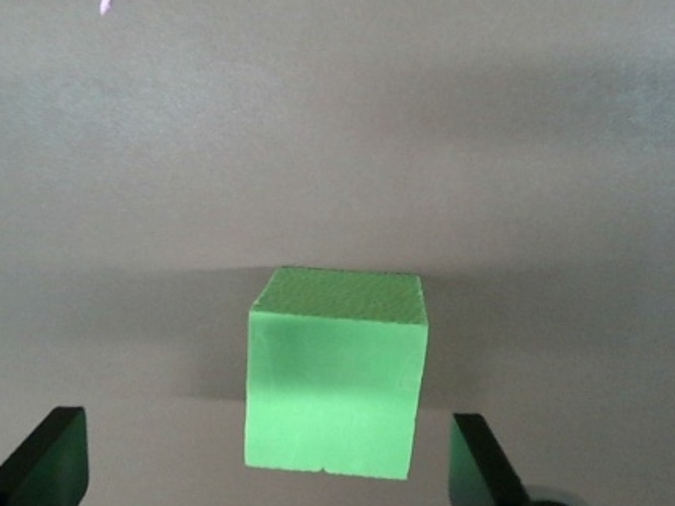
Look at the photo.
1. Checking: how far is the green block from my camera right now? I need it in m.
0.212 metres
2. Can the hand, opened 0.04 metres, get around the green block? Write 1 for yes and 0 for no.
0
